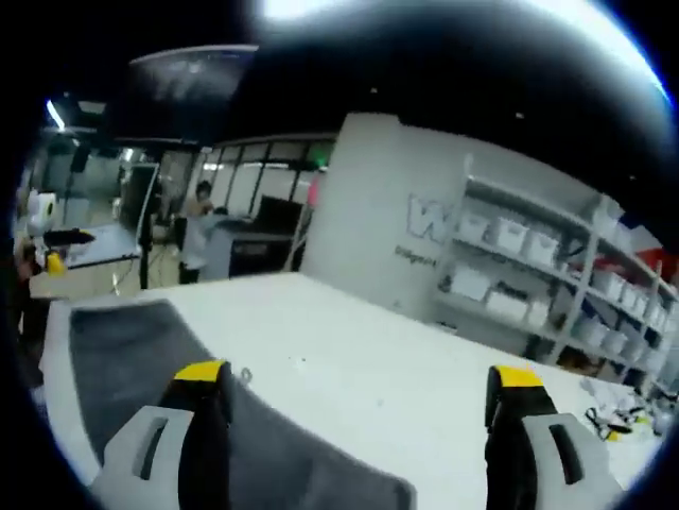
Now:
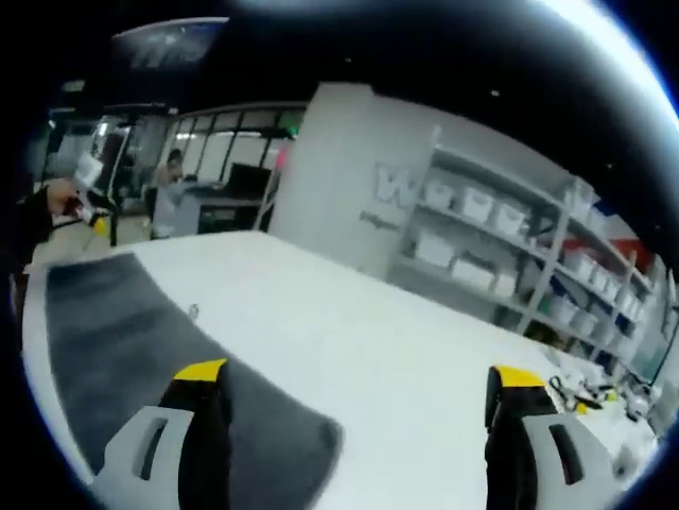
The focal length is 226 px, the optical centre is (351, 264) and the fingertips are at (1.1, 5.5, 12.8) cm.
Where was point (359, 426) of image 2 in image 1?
[415, 478]
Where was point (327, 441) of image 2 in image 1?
[401, 499]
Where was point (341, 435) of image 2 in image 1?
[413, 492]
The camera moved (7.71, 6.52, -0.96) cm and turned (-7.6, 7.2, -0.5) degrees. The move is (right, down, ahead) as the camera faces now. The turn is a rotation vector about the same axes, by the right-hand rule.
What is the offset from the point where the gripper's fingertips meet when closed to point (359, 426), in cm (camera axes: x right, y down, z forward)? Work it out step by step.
Match in image 1: (415, 478)
Lens distortion: too large to triangulate
Depth ≈ 26.9 cm
Right of the camera ≈ 1.1 cm
Down from the camera ≈ 23.8 cm
Offset = (right, down, depth) - fingertips = (1.1, 23.8, 26.9) - (1.1, 5.5, 12.8) = (0.0, 18.3, 14.1) cm
Between the fingers? no
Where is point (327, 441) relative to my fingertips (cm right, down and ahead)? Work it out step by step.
Match in image 1: (401, 499)
Lens distortion: too large to triangulate
Depth ≈ 22.5 cm
Right of the camera ≈ -3.2 cm
Down from the camera ≈ 22.9 cm
Offset = (right, down, depth) - fingertips = (-3.2, 22.9, 22.5) - (1.1, 5.5, 12.8) = (-4.3, 17.4, 9.7) cm
Between the fingers? no
